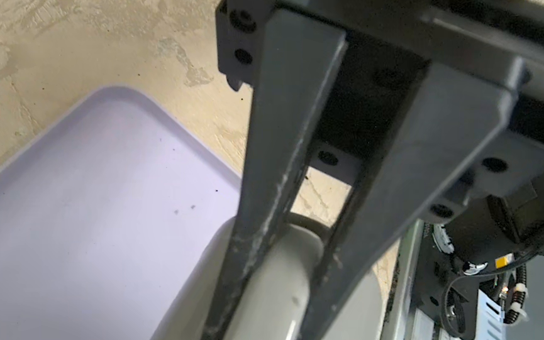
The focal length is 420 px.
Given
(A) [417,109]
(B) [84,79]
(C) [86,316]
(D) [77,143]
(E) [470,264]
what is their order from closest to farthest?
(A) [417,109] → (C) [86,316] → (D) [77,143] → (B) [84,79] → (E) [470,264]

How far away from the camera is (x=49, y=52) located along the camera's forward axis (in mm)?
312

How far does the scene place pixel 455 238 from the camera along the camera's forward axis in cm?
43.7

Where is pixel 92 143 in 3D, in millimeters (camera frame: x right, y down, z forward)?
(-130, -17, 290)

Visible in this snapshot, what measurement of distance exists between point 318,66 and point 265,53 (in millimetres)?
14

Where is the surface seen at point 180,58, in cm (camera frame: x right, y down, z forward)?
(-8.6, -9.4, 38.5)

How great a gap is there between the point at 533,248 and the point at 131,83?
35.4cm

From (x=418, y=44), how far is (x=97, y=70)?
28.1cm

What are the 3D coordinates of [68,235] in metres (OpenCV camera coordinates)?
(-0.129, 0.039, 0.250)

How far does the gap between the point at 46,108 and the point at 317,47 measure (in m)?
0.245

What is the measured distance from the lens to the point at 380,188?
0.358 feet

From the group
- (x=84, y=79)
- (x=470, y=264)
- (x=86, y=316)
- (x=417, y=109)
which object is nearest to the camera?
(x=417, y=109)

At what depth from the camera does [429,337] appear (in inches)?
15.13

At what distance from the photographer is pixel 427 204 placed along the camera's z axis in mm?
108

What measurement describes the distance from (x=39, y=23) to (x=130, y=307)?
0.221m

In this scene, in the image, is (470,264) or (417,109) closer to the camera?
(417,109)

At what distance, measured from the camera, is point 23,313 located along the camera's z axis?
0.216 meters

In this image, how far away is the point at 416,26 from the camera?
0.114 meters

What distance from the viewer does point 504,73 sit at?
0.110 meters

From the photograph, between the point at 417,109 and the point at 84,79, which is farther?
the point at 84,79

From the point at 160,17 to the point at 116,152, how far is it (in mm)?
156

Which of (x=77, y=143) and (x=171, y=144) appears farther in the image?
(x=171, y=144)

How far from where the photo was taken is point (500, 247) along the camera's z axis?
1.333 feet
